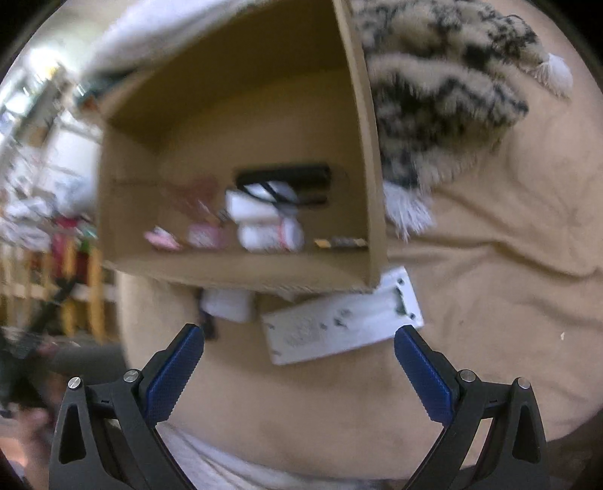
<question>Distance from pixel (297, 66) to the flat white box located at (339, 323)?
a) 15.8 centimetres
b) 23.0 centimetres</question>
<answer>b</answer>
<question>Can you tell me which is farther away, the white bottle located at (227, 303) or the flat white box located at (339, 323)?
a) the white bottle
b) the flat white box</question>
<answer>a</answer>
<question>So how far away from us is pixel (360, 306) in this picture?
a) 10.5 centimetres
b) 16.3 centimetres
c) 25.5 centimetres
d) 39.7 centimetres</question>
<answer>b</answer>
<question>What is the depth value of pixel (297, 66)?
a) 9.5 centimetres
b) 15.9 centimetres</question>
<answer>b</answer>
<question>Compare the depth of pixel (194, 354) and pixel (355, 449); which is closer to the camera?
a) pixel (355, 449)
b) pixel (194, 354)</question>
<answer>b</answer>
